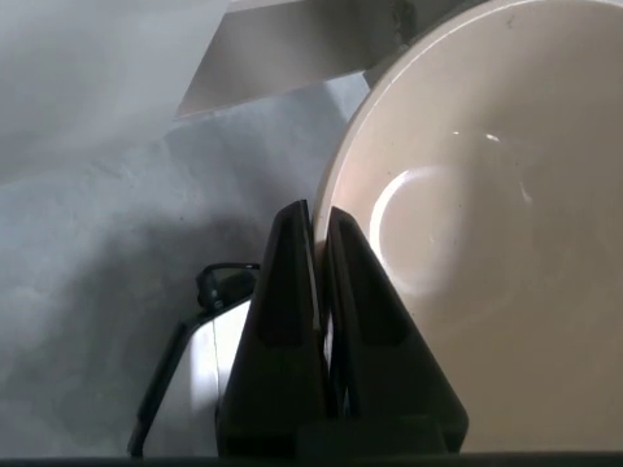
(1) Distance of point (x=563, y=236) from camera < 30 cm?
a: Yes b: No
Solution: a
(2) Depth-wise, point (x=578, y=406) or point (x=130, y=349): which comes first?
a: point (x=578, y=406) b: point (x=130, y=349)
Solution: a
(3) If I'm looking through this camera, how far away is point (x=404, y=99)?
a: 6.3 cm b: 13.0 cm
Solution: b
